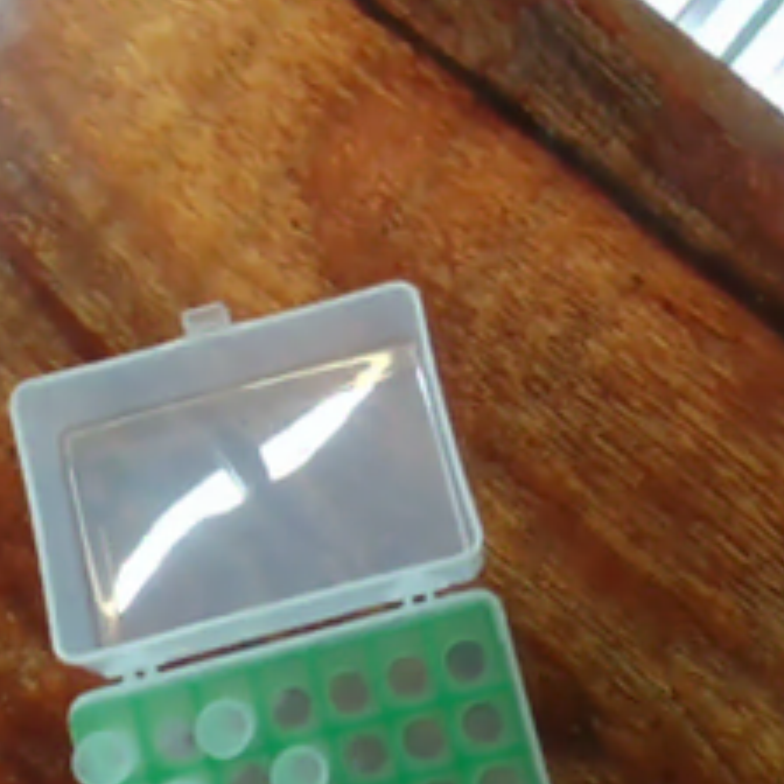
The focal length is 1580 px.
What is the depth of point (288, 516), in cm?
48.0
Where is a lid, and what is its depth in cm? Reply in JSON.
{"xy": [246, 491], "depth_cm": 48.2}
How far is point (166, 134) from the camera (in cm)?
57.6
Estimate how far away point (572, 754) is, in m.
0.56
